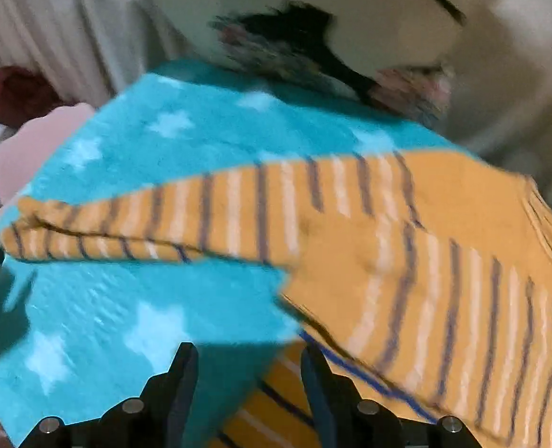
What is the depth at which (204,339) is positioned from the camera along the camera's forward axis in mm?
166

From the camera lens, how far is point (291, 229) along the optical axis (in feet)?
0.653

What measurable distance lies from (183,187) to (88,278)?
10.3 cm

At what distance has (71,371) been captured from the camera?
5.78 inches

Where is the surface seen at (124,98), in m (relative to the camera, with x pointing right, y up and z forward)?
(-0.203, 0.186, 0.345)

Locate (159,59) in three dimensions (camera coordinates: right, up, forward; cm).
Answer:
(-18.0, 28.1, 40.2)

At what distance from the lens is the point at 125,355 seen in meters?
0.157

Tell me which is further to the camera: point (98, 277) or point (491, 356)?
point (98, 277)

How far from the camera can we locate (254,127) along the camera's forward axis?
0.923 ft

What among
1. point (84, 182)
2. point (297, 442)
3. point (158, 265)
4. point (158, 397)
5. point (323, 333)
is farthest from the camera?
point (84, 182)

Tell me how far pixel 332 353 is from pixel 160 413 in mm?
115

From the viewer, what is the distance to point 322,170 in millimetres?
218

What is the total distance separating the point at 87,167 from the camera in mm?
263

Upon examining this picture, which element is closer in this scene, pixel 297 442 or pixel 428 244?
pixel 297 442

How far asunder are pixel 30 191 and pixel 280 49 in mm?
324

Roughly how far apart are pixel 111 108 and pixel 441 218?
398 mm

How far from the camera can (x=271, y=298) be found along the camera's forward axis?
0.182 m

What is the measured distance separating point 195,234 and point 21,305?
17.4 cm

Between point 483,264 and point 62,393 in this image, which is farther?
point 483,264

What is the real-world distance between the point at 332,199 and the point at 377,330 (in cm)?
9.6

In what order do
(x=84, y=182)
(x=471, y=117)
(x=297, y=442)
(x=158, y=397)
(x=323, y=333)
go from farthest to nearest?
(x=471, y=117) → (x=84, y=182) → (x=323, y=333) → (x=297, y=442) → (x=158, y=397)

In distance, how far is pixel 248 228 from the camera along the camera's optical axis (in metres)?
0.200

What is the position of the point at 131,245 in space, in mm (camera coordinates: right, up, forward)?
(-107, -14, 200)
